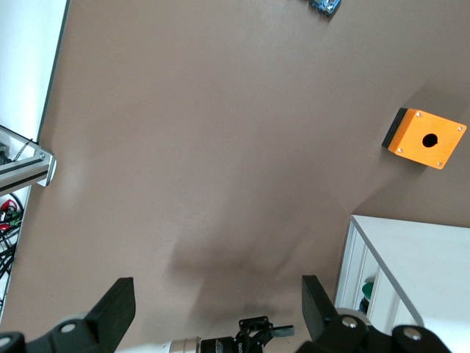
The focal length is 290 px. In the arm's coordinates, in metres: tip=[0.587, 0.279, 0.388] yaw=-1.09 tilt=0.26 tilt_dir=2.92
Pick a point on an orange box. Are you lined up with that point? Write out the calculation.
Orange box: pixel (423, 137)
Where the gripper would land: (263, 146)
Error right in the image ≈ 0.247 m
Error up in the image ≈ 0.030 m
Image right, in the arm's axes = (cos(yaw), sin(yaw)) = (cos(-1.09), sin(-1.09)) = (0.462, -0.887)
Image up, in the arm's axes = (-sin(yaw), cos(yaw)) = (0.887, 0.462)
Move = error right * image right + error up * image up = 0.247 * (0.462, -0.887) + 0.030 * (0.887, 0.462) = (0.141, -0.205) m
Target = tip + move = (0.587, 0.279) + (0.141, -0.205) = (0.728, 0.074) m
Distance to move = sqrt(0.141^2 + (-0.205)^2) = 0.249 m
Lined up (within 0.02 m)? 0.249 >= 0.02, so no
